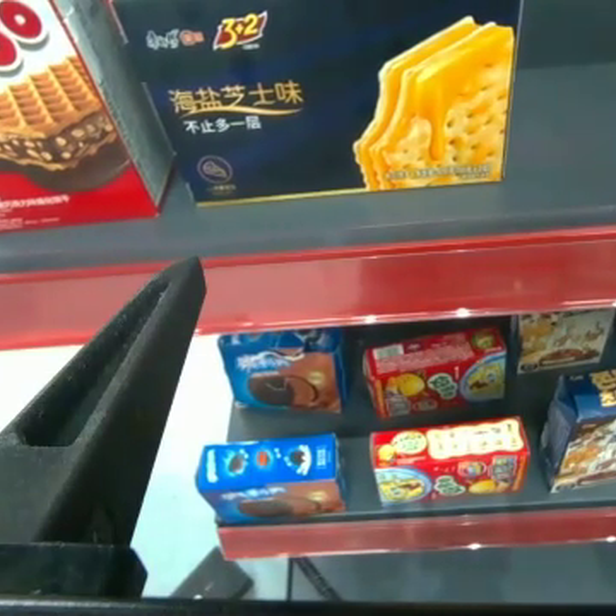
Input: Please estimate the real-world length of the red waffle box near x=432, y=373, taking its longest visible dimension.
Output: 14.0 centimeters.
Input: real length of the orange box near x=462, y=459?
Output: 14.0 centimeters.
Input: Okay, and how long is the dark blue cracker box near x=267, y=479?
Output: 13.2 centimeters.
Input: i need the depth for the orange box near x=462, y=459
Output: 51.1 centimeters.
